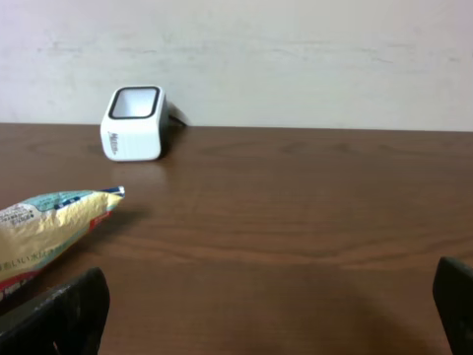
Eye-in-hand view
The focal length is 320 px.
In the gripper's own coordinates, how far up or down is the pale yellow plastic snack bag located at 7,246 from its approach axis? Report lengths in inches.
Down: 3.2 in.
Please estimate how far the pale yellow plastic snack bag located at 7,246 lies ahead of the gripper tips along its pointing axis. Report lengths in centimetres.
13.1 cm.
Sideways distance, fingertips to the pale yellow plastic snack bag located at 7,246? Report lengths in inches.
Left: 8.0 in.
